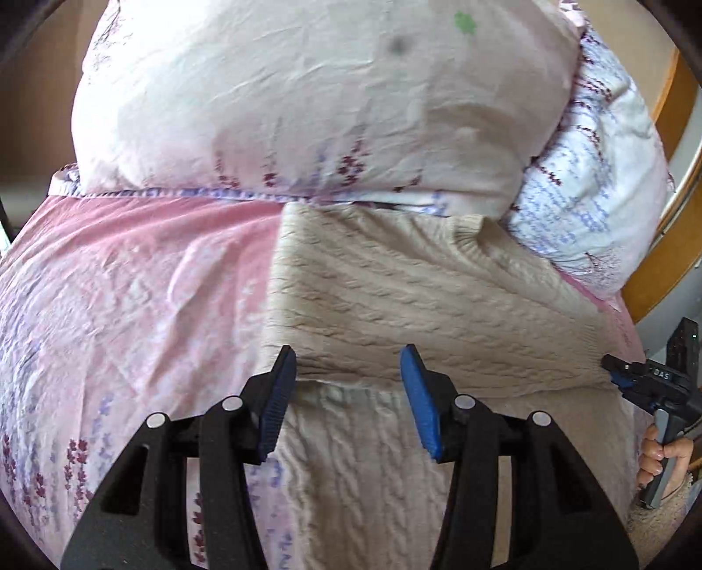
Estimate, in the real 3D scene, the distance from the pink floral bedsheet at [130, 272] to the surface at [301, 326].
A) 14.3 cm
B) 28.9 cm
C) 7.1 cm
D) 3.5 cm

A) 14.3 cm

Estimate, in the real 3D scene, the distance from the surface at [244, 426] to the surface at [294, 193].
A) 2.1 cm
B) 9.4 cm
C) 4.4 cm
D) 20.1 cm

D) 20.1 cm

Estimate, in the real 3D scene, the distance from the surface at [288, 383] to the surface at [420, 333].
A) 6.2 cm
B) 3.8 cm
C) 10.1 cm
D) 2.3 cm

C) 10.1 cm

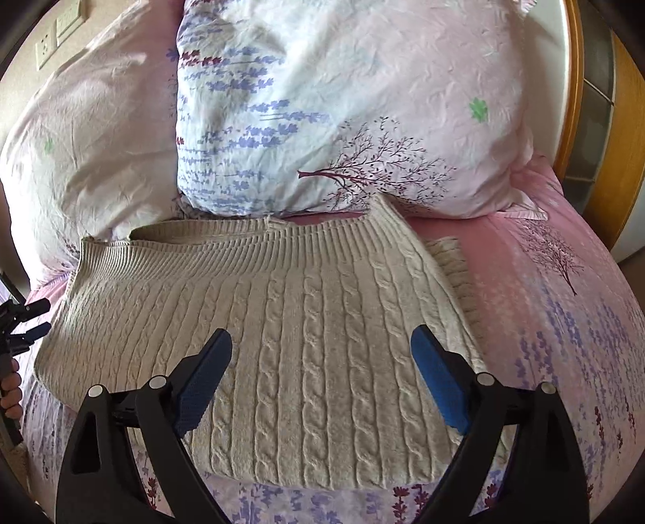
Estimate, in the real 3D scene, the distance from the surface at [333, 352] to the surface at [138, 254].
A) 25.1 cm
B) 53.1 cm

A) 25.1 cm

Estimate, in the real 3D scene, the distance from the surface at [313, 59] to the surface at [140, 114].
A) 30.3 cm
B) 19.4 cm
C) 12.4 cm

B) 19.4 cm

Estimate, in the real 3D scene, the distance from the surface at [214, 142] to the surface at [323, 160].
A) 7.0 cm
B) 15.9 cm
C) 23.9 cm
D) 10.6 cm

D) 10.6 cm

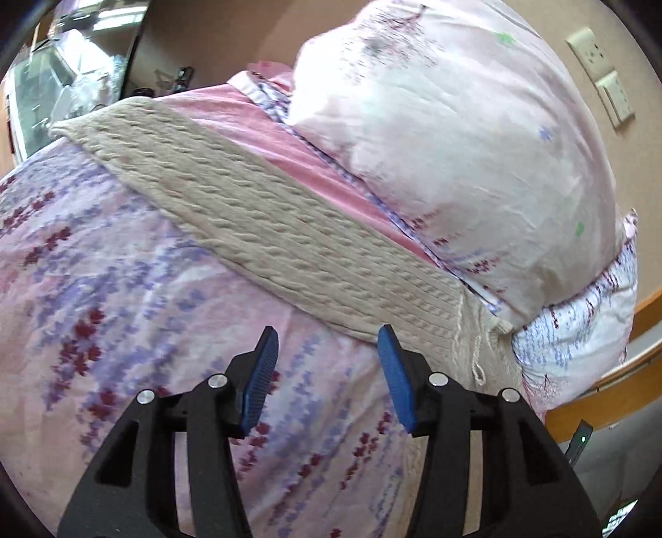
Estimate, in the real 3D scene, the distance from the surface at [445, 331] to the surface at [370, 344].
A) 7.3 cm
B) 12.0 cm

B) 12.0 cm

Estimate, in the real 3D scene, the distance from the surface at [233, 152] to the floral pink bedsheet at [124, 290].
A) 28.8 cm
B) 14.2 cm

B) 14.2 cm

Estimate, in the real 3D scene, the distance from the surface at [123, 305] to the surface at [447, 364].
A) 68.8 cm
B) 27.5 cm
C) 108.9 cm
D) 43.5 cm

B) 27.5 cm

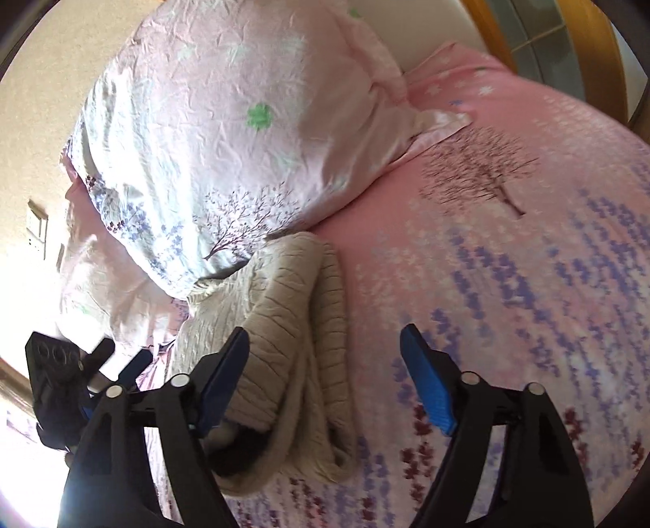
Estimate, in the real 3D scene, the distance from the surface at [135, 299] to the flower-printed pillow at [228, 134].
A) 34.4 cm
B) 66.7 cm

A) 34.4 cm

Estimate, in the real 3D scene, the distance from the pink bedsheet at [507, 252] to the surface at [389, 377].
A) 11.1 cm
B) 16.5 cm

A) 11.1 cm

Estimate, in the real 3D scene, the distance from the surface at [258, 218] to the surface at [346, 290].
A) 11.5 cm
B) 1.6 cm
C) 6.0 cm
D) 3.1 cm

A) 11.5 cm

